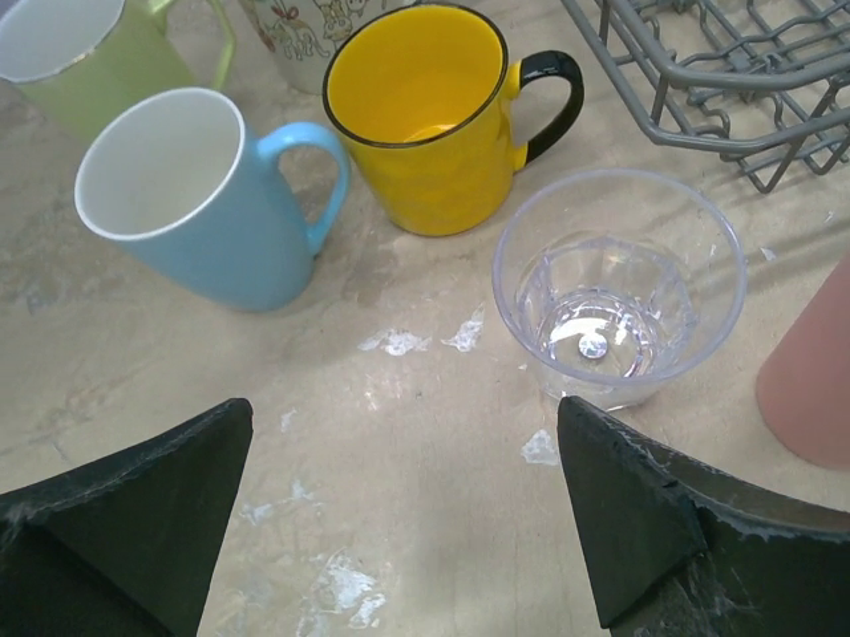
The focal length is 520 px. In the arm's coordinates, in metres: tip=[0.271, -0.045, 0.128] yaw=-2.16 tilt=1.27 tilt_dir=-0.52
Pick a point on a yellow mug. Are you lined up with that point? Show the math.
Yellow mug: pixel (420, 86)
Going straight down, the gripper lands at: (465, 471)
Error right in the image ≈ -0.011 m
Error up in the image ≈ 0.202 m
Image right, in the arm's axes = (cos(yaw), sin(yaw)) = (cos(-2.16), sin(-2.16)) = (-0.556, -0.831)
Image up, in the arm's axes = (-sin(yaw), cos(yaw)) = (0.831, -0.556)
Move = error right · image right + error up · image up = -0.011 · (-0.556, -0.831) + 0.202 · (0.831, -0.556) = (0.174, -0.103) m
New position = tip + move = (0.271, -0.045) + (0.174, -0.103) = (0.445, -0.148) m
Distance to move = √(0.174² + (-0.103)²) = 0.202 m
Lined up (within 0.02 m)? 0.202 ≥ 0.02, so no
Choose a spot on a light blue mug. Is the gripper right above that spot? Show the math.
Light blue mug: pixel (178, 182)
Going straight down, the gripper lands at: (465, 471)
Error right in the image ≈ -0.129 m
Error up in the image ≈ 0.134 m
Image right, in the arm's axes = (cos(yaw), sin(yaw)) = (cos(-2.16), sin(-2.16)) = (-0.556, -0.831)
Image up, in the arm's axes = (-sin(yaw), cos(yaw)) = (0.831, -0.556)
Move = error right · image right + error up · image up = -0.129 · (-0.556, -0.831) + 0.134 · (0.831, -0.556) = (0.183, 0.033) m
New position = tip + move = (0.271, -0.045) + (0.183, 0.033) = (0.454, -0.012) m
Distance to move = √(0.183² + 0.033²) = 0.186 m
Lined up (within 0.02 m)? 0.186 ≥ 0.02, so no
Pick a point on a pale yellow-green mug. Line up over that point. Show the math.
Pale yellow-green mug: pixel (86, 59)
Going straight down, the gripper lands at: (465, 471)
Error right in the image ≈ -0.162 m
Error up in the image ≈ 0.184 m
Image right, in the arm's axes = (cos(yaw), sin(yaw)) = (cos(-2.16), sin(-2.16)) = (-0.556, -0.831)
Image up, in the arm's axes = (-sin(yaw), cos(yaw)) = (0.831, -0.556)
Move = error right · image right + error up · image up = -0.162 · (-0.556, -0.831) + 0.184 · (0.831, -0.556) = (0.243, 0.032) m
New position = tip + move = (0.271, -0.045) + (0.243, 0.032) = (0.514, -0.013) m
Distance to move = √(0.243² + 0.032²) = 0.245 m
Lined up already (within 0.02 m)? 0.245 ≥ 0.02, so no
